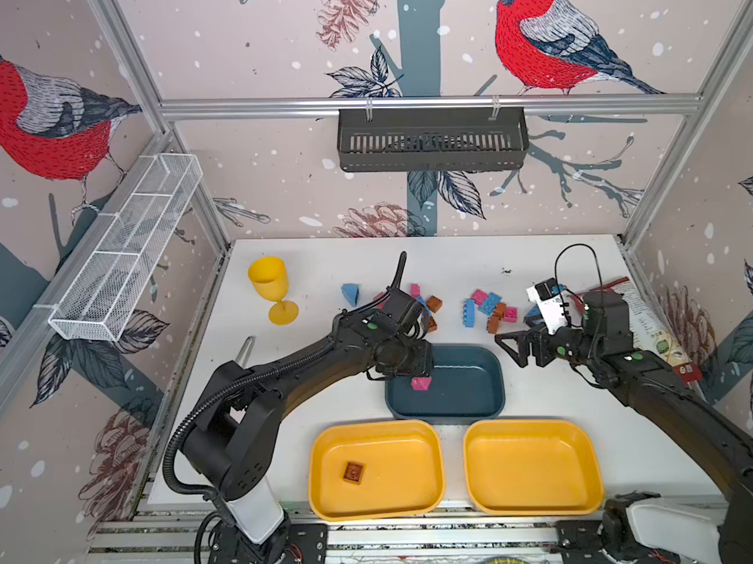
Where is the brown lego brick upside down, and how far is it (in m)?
(353, 472), 0.812 m
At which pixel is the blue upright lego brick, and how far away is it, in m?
(469, 312), 1.062 m
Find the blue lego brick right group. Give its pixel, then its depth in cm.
(492, 299), 110.6 cm
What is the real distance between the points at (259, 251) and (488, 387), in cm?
75.1
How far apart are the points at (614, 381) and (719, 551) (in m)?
0.22
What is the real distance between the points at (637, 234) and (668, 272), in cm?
17.1
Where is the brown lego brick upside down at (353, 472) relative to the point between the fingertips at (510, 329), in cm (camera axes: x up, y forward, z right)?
-26.9, -3.2, -30.9
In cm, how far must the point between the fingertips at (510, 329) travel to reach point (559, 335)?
11.8
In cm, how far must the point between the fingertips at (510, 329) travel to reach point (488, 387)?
16.7
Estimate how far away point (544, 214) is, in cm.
124.3
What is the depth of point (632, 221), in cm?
124.0
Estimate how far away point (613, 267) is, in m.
1.20
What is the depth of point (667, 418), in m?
0.54
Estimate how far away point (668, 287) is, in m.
1.11
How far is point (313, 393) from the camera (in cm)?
55.8
